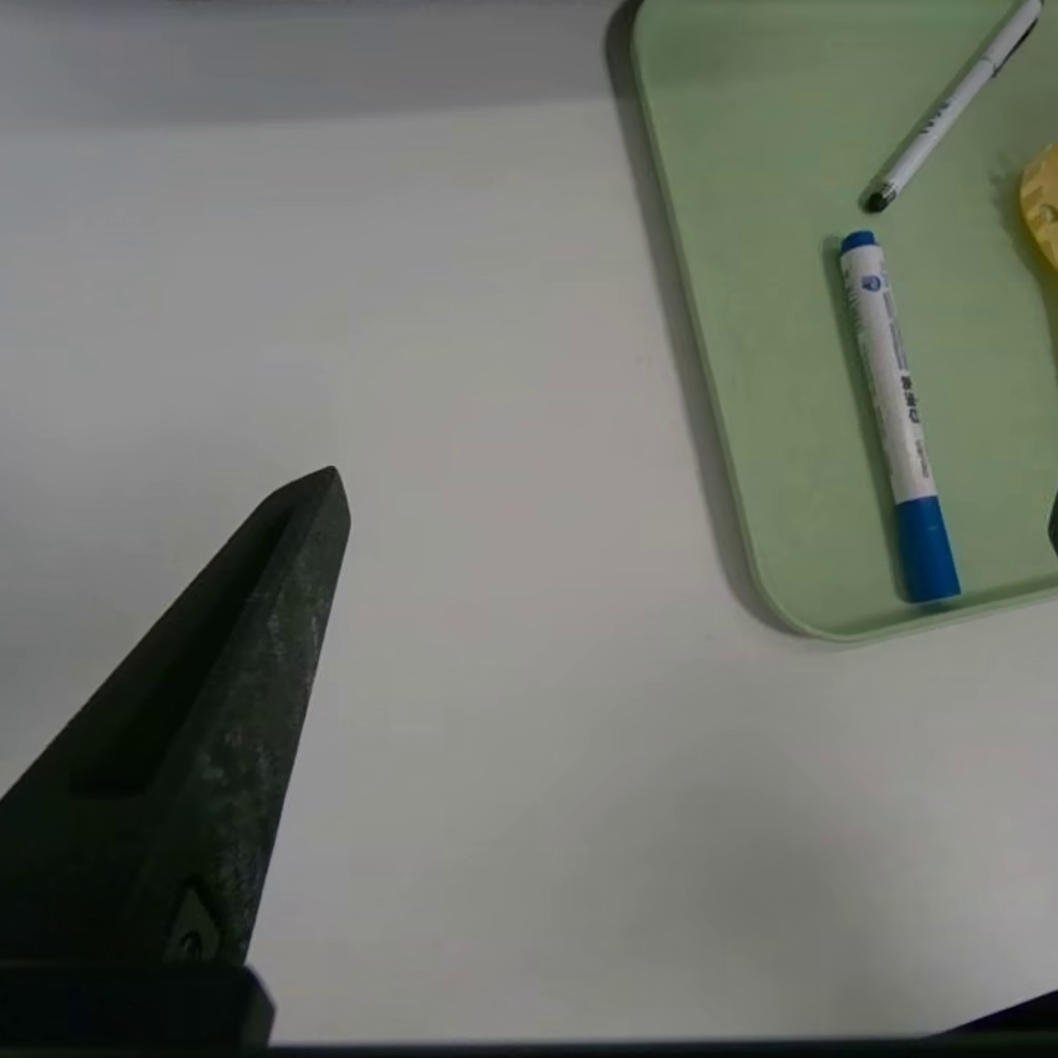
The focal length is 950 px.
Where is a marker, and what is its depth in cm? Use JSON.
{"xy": [929, 567], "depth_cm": 34.6}
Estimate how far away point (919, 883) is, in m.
0.340
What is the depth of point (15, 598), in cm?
28.8
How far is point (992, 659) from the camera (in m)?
0.363
